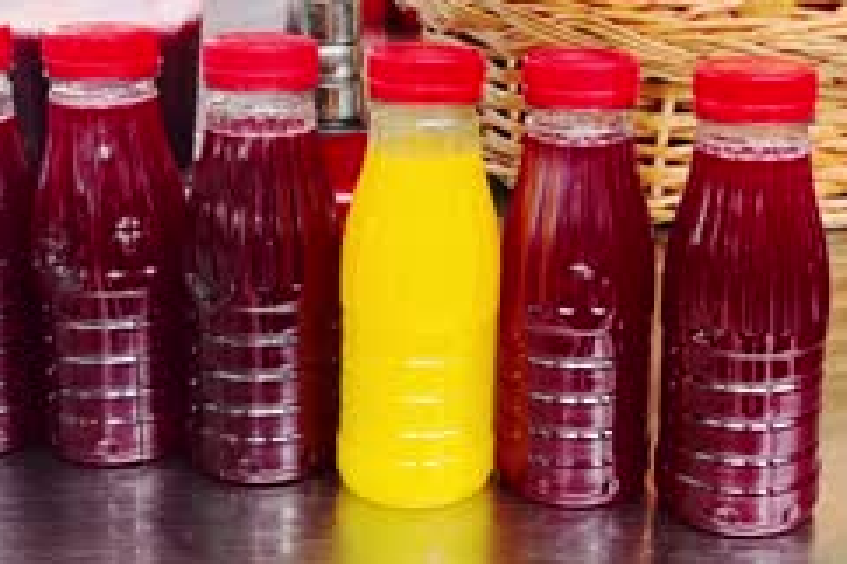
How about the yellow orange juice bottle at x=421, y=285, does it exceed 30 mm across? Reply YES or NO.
YES
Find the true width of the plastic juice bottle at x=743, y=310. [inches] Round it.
About 2 in, judging by the image.
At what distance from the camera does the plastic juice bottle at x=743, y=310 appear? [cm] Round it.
80 cm.
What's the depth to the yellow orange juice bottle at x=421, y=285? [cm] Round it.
It's roughly 81 cm from the lens.
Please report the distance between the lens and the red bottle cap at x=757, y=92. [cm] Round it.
About 78 cm.
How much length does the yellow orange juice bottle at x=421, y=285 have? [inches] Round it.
It comes to about 6 in.
